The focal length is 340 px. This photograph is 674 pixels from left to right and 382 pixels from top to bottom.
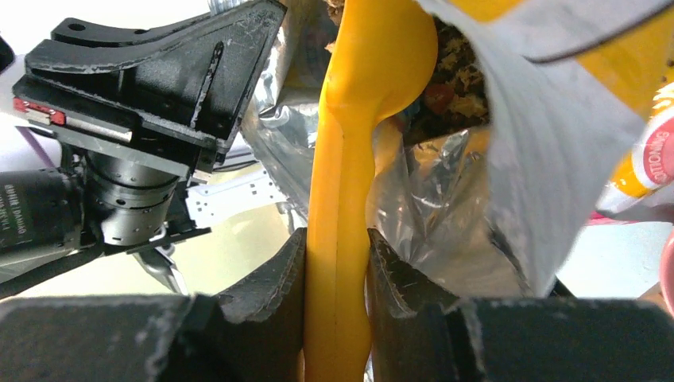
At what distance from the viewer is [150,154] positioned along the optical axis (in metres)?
0.189

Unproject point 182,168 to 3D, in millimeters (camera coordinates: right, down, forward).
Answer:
(-91, -14, 197)

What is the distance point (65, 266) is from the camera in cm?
23.7

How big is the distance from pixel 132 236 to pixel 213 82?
0.146 meters

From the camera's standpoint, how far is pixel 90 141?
0.589ft

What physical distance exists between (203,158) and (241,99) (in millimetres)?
42

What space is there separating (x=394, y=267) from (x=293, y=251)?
32mm

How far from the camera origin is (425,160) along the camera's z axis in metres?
0.166

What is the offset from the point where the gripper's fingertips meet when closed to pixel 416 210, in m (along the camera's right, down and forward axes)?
(0.036, -0.009, 0.009)

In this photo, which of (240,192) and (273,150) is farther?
(240,192)

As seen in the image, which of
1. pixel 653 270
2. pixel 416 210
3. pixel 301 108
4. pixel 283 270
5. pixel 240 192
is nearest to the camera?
pixel 283 270

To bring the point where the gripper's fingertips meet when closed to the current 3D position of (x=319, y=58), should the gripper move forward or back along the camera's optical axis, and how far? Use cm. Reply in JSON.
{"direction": "forward", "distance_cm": 5.6}

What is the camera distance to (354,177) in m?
0.128

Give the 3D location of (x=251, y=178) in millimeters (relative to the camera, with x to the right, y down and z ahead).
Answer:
(-127, -19, 494)

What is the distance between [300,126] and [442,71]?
3.43 inches

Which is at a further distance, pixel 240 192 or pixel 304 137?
pixel 240 192

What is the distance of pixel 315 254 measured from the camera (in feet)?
0.370

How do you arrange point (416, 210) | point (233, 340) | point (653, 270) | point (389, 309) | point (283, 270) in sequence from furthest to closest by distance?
point (653, 270)
point (416, 210)
point (283, 270)
point (389, 309)
point (233, 340)

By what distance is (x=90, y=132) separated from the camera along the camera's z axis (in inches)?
7.01

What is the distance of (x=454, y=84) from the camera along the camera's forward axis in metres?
0.182

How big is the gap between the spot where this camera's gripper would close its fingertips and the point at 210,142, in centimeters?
10.2

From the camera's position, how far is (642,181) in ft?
0.475

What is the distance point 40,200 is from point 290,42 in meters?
0.178

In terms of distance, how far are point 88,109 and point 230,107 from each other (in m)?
0.069

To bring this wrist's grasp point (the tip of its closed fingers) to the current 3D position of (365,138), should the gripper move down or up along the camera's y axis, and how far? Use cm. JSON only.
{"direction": "up", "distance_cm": 3.8}

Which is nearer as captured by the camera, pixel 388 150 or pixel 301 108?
pixel 388 150

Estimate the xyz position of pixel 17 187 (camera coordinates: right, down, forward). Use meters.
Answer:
(-0.190, -0.003, 0.200)
